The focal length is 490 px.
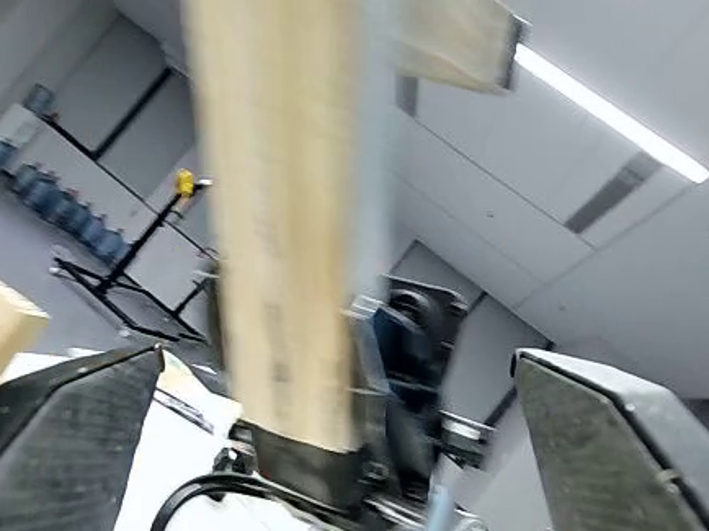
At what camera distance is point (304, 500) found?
182 millimetres

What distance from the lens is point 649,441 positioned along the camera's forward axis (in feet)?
0.194

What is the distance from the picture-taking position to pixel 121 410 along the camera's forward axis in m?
0.082

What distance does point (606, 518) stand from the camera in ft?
0.205

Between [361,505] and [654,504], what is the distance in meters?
0.141

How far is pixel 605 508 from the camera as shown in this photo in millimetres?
63

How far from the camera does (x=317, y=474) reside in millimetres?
169

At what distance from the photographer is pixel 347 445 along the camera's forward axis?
0.162 meters

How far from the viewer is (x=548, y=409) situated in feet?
0.267

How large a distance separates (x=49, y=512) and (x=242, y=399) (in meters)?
0.107

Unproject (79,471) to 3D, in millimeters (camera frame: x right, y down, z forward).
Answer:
(-40, 30, 68)

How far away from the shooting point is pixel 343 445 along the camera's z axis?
162mm

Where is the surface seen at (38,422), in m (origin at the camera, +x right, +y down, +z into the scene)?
(-0.040, 0.020, 0.060)

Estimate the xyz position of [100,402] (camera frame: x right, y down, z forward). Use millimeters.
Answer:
(-40, 21, 75)

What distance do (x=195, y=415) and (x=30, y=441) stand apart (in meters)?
0.971
